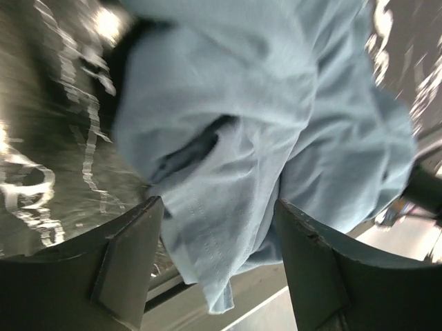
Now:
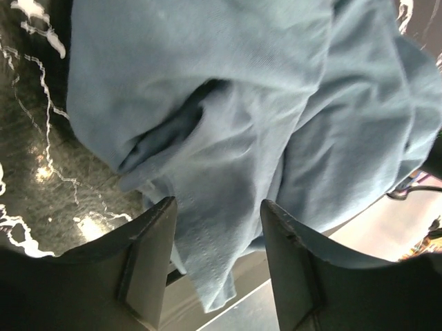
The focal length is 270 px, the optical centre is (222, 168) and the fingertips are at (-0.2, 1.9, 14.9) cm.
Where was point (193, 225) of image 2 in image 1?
[202, 233]
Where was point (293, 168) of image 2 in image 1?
[288, 191]
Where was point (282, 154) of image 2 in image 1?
[278, 179]
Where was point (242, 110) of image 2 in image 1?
[246, 140]
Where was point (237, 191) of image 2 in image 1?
[240, 206]
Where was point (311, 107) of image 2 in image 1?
[303, 140]
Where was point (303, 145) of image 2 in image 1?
[296, 171]
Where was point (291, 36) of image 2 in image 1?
[285, 84]
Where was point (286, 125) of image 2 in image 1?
[282, 154]
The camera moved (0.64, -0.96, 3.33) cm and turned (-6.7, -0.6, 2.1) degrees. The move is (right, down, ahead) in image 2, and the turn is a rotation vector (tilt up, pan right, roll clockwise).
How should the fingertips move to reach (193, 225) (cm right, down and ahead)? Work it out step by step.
Same point in image 1: (202, 233)
Lens distortion: small
Without the rotation = (202, 233) rotated by (6.7, 0.6, -2.1) degrees = (207, 201)
Disparity in y = 201 - 225 = -24 px
Pixels from centre = 201 - 168 = 33 px
Depth = (focal length × move down - pixels from centre × move ahead) / disparity = (270 × (-0.96) - 33 × 3.33) / (-24) = (-259.2 - 109.89) / (-24) = -369.09 / (-24) = 15.4 cm
Right of the camera = (x - centre x) × depth / focal length = (193 - 222) × 15.4 / 270 = -1.7 cm
Down from the camera = (y - centre y) × depth / focal length = (225 - 168) × 15.4 / 270 = 3.3 cm
From the fingertips = (right, down, depth) - fingertips = (-1.7, 3.3, 15.4) - (-0.2, 1.9, 14.9) = (-1.5, 1.4, 0.5) cm
Between the fingers? maybe
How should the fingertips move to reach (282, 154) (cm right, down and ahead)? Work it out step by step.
Same point in image 1: (278, 179)
Lens distortion: small
Without the rotation = (278, 179) rotated by (6.7, 0.6, -2.1) degrees = (281, 145)
Disparity in y = 145 - 154 = -9 px, too small to triangulate
Estimated depth ≈ 21.7 cm
Right of the camera = (x - centre x) × depth / focal length = (282 - 222) × 21.7 / 270 = 4.8 cm
Down from the camera = (y - centre y) × depth / focal length = (154 - 168) × 21.7 / 270 = -1.1 cm
From the fingertips = (right, down, depth) - fingertips = (4.8, -1.1, 21.7) - (-0.2, 1.9, 14.9) = (5.0, -3.0, 6.8) cm
Between the fingers? no
